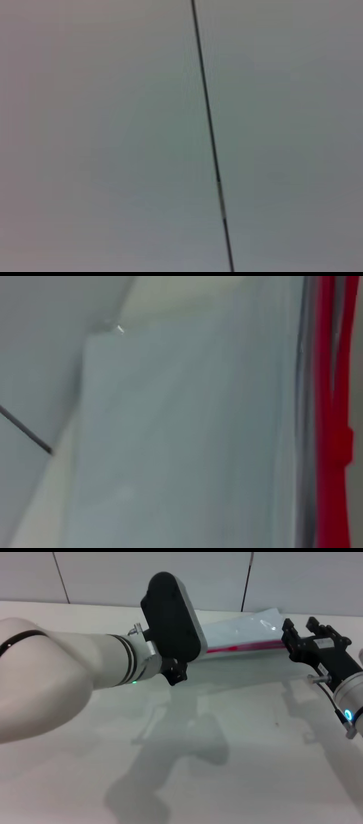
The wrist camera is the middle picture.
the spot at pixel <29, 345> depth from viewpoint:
16.0 in
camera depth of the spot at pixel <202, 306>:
17.0 in
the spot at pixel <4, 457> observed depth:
15.7 in
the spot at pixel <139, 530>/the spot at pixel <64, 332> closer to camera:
the spot at pixel <139, 530>
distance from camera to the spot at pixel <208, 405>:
15.1 in
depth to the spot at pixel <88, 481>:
15.7 in
